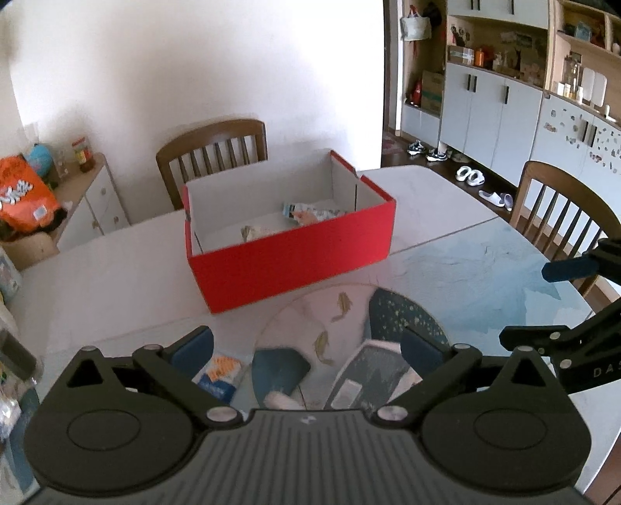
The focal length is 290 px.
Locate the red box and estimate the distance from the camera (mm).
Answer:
[295, 253], 367 mm

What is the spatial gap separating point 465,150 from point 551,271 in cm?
252.2

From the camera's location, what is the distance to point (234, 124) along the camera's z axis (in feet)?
3.426

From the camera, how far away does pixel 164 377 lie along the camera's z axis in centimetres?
7.2

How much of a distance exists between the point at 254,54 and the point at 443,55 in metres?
2.173

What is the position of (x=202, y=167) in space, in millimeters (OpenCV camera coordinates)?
(-437, -382, 1114)

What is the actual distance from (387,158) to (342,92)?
1555 millimetres

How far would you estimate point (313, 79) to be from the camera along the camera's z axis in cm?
107.1

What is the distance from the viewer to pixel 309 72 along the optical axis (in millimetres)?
1044

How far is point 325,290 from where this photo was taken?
41.1 centimetres

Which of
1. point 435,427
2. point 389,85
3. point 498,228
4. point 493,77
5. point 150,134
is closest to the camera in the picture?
point 435,427

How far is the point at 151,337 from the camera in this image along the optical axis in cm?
36.0

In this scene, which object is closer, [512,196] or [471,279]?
[471,279]

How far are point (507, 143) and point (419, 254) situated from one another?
2.049 m

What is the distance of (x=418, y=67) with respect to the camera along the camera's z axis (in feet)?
7.920

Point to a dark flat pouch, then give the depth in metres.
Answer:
(365, 379), 0.266 metres

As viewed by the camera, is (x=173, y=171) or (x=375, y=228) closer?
(x=375, y=228)

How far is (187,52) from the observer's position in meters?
0.826

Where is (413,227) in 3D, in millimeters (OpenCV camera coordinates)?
(197, -57, 508)
